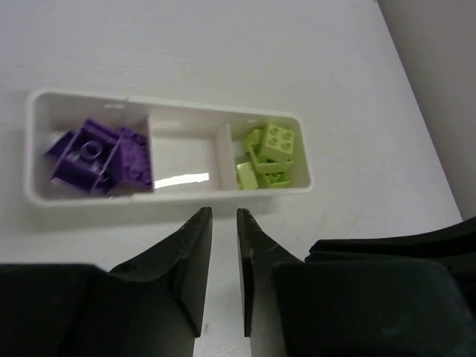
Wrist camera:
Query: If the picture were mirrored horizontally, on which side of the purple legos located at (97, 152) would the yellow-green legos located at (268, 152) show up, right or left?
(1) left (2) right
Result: (1)
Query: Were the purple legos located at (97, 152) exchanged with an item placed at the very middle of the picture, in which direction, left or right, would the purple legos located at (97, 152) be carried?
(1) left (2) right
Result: (2)
